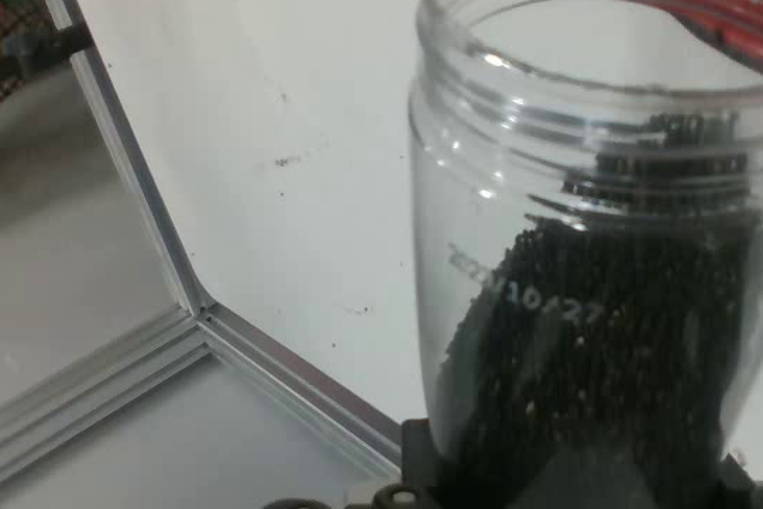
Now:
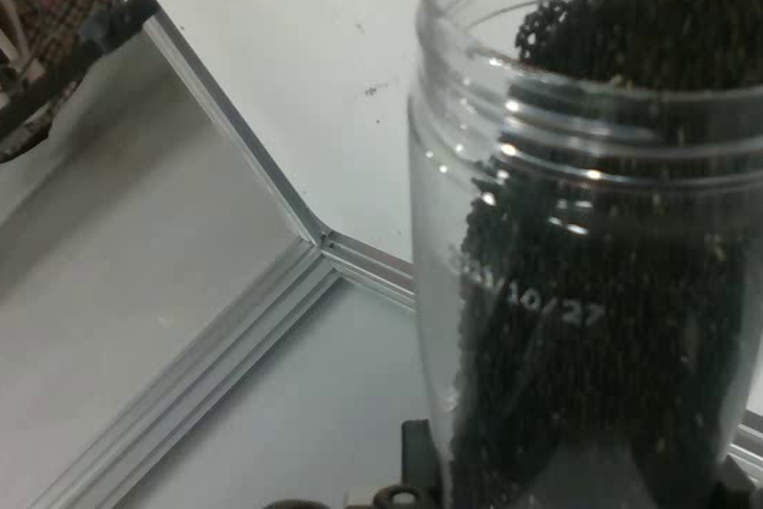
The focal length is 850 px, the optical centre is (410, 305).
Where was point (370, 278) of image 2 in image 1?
[240, 359]
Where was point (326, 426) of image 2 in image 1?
[157, 501]
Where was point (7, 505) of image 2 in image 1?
out of view
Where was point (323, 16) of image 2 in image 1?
[251, 80]
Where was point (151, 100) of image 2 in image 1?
[60, 144]
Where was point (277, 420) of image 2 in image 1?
[105, 486]
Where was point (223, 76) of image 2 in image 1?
[139, 122]
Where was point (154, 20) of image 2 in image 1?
[83, 55]
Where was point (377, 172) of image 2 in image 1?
[270, 245]
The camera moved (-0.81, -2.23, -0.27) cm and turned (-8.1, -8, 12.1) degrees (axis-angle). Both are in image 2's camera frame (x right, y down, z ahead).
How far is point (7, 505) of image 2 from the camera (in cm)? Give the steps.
Same point in image 1: out of view, so can't triangulate
Depth ≈ 115.7 cm
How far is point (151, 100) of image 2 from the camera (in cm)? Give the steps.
Same point in image 1: (60, 144)
Lens distortion: small
With the camera's turn undone = (60, 144) rotated by (8.1, 8, -12.1) degrees = (146, 92)
Parallax in y = 92 - 100 = -8 px, too small to triangulate
Depth ≈ 198.6 cm
